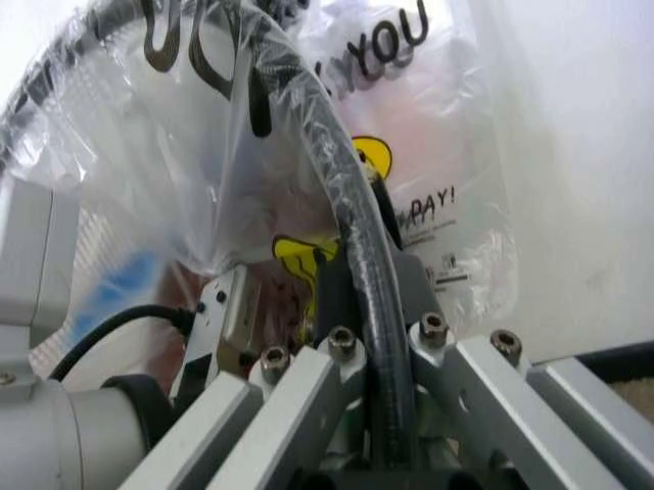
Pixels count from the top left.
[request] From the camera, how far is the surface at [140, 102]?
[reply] 0.154 metres
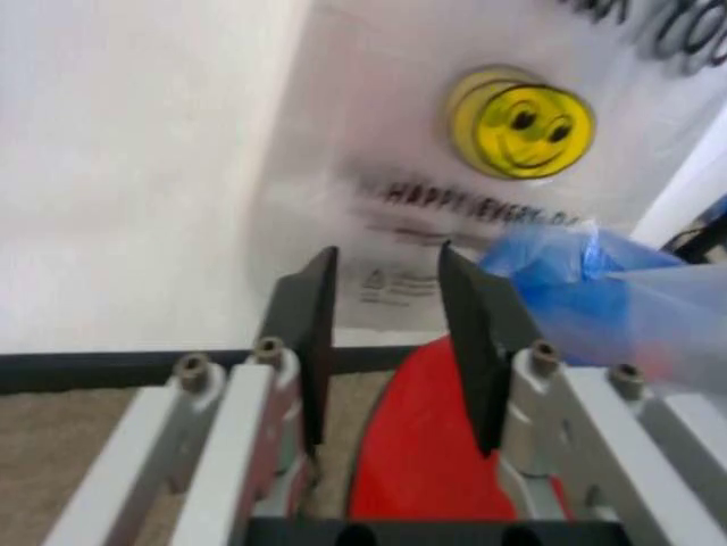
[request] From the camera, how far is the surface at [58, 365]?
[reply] 0.360 metres
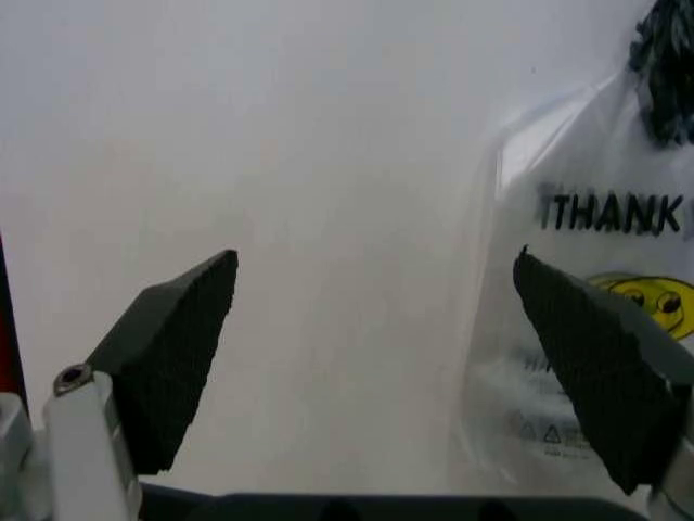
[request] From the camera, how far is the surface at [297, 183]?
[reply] 0.429 metres
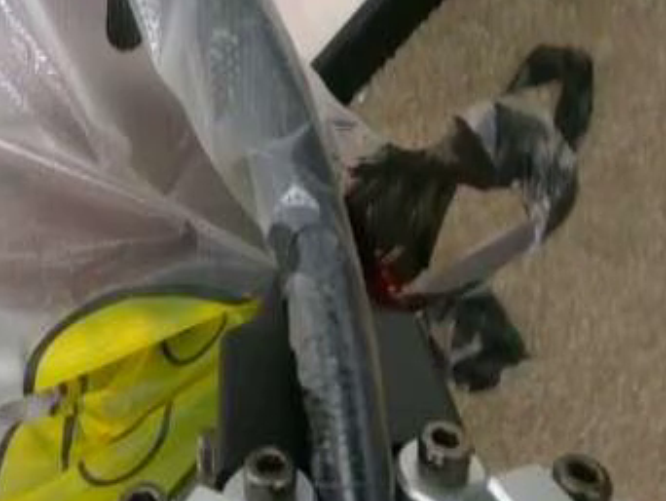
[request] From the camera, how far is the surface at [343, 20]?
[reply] 0.486 metres
